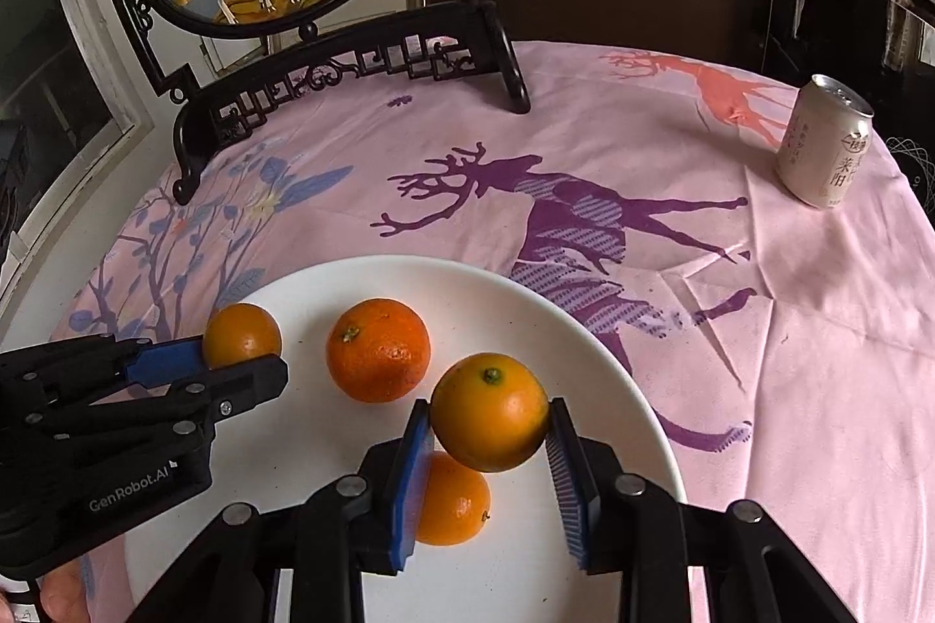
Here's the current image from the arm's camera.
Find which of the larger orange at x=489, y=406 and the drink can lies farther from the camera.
the drink can
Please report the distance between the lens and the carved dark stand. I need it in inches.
13 in
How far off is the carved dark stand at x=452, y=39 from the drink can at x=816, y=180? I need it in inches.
14 in
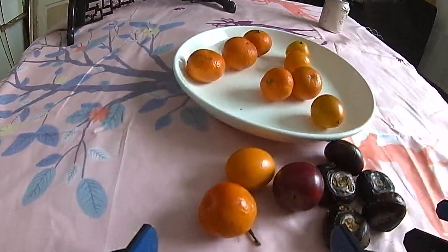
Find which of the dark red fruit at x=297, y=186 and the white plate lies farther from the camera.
the white plate
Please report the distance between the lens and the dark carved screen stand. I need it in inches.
15 in
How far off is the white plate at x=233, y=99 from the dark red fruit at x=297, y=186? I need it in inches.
5 in
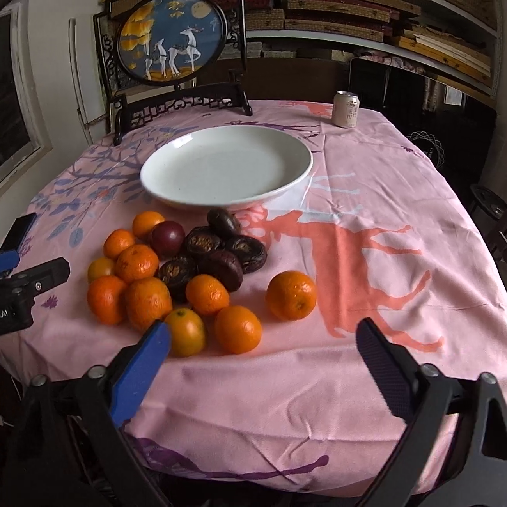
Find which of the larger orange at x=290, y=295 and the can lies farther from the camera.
the can
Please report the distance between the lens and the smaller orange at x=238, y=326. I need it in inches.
6 in
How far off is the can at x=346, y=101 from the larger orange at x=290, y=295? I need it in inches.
20 in
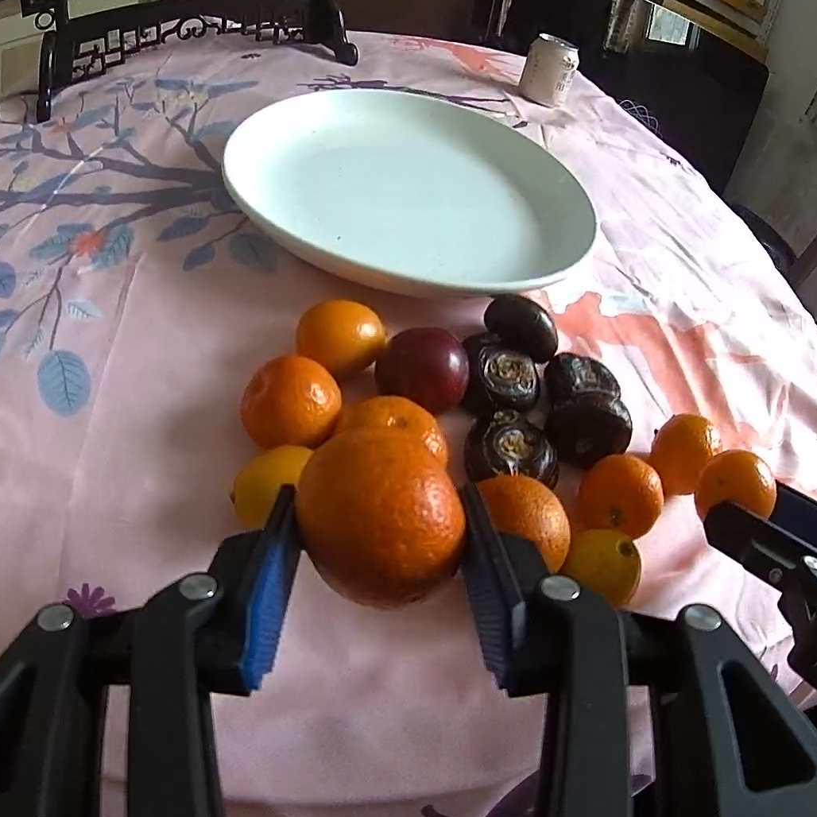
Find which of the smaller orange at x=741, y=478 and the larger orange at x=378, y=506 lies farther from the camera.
the smaller orange
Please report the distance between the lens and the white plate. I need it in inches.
13 in
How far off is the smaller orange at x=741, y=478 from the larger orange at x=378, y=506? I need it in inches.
6 in
